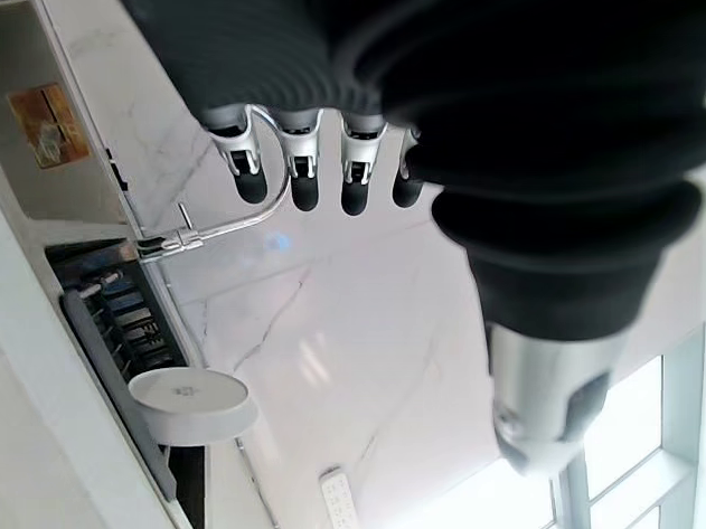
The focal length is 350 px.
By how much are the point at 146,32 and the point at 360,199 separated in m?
0.125

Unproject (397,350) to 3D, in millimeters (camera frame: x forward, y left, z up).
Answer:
(957, -125, -240)

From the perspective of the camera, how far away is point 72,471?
0.684 feet

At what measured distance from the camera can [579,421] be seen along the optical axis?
8.0 centimetres

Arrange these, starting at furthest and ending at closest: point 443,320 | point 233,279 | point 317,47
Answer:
point 443,320, point 233,279, point 317,47

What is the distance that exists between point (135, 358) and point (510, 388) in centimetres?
64.6

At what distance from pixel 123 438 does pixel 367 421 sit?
75.9 cm

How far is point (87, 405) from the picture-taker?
0.828ft

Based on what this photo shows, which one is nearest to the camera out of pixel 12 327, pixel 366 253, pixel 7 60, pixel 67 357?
pixel 12 327

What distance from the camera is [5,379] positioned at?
0.191 m

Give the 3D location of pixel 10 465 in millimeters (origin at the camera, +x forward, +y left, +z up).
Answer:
(195, 198, -116)

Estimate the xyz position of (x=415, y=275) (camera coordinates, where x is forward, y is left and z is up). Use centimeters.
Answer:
(95.1, -17.2, -3.1)

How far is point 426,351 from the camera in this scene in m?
0.994

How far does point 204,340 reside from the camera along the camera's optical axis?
0.768 meters

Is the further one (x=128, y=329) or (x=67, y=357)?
(x=128, y=329)

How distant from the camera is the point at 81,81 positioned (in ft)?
2.150

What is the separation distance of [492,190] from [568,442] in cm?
7.1

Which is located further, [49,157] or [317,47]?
[49,157]

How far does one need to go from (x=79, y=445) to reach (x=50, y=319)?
8.9cm

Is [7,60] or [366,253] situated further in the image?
[366,253]

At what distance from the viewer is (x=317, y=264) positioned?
84.3 centimetres

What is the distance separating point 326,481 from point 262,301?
52.1 cm

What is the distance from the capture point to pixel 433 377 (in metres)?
1.014
